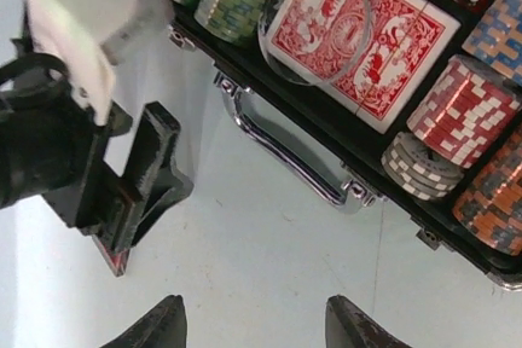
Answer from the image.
Which way is the case handle seen at (348, 196), left or right of the gripper jaws? Tell me briefly.
Right, that's it.
What's the approach distance from the fingertips to the case handle seen at (348, 196), in millimeters? Tell me briefly.
That'd be 138 mm.
